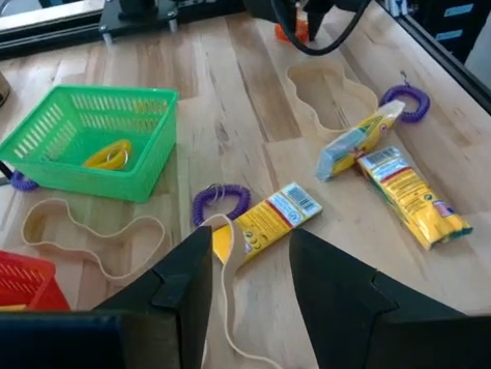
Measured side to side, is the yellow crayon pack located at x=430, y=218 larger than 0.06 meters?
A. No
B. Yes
A
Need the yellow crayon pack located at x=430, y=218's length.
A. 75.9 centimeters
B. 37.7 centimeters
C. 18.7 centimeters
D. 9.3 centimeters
D
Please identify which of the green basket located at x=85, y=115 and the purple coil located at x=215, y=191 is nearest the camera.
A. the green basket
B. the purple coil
B
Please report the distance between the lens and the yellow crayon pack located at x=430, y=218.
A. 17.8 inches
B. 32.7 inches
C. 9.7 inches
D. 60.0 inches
C
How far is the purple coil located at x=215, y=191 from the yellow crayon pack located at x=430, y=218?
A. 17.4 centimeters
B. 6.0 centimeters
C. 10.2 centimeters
A
